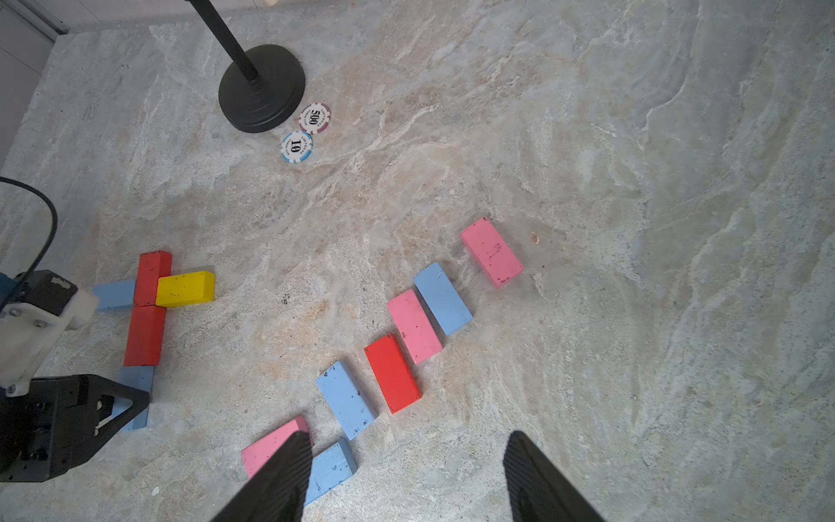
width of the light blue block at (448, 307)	3 cm
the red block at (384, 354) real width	3 cm
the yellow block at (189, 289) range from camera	32 cm
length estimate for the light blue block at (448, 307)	6 cm
